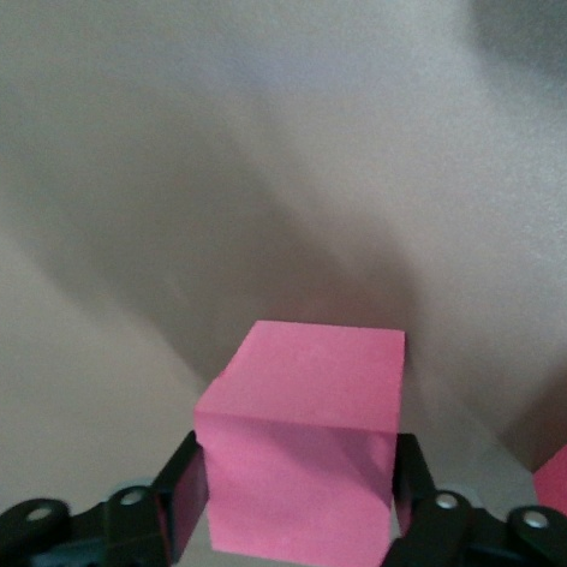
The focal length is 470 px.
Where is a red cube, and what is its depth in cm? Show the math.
Location: (305, 457)
Edge pixels: (196, 438), (394, 453)
Size in the image = √((394 - 196)² + (453 - 438)²) = 199 px
True size ≈ 5.8 cm
Depth = focal length · true size / size in the image = 470 · 5.8 / 199 = 13.7 cm
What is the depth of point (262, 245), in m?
0.173
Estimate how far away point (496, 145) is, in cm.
14.5
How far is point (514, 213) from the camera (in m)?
0.152
